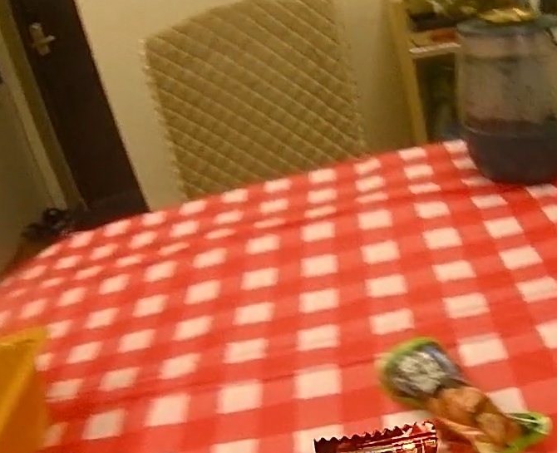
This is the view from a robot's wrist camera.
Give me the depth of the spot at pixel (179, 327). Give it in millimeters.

531 millimeters.

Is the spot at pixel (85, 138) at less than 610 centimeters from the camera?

Yep

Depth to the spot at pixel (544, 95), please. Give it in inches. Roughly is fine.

21 inches from the camera.

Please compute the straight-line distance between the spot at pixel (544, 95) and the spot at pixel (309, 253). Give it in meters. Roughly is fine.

approx 0.27 meters

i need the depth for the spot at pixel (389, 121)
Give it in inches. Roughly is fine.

Roughly 60 inches.

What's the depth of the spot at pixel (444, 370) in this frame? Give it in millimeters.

Its depth is about 362 millimeters.

